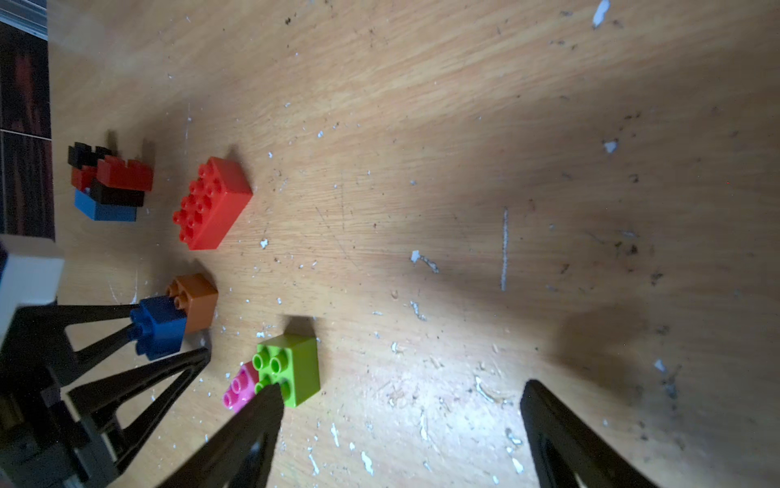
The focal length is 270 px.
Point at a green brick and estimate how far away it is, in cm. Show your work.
Pixel: (285, 364)
Endpoints: (258, 373), (318, 368)
Apparent size = √((318 - 258)² + (373 - 368)²) = 60 px
Real size ≈ 3.6 cm
Depth = focal length · real size / apparent size = 270 · 3.6 / 60 = 16.2 cm
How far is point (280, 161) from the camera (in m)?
0.184
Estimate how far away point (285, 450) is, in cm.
18.7
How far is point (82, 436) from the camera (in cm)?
16.6
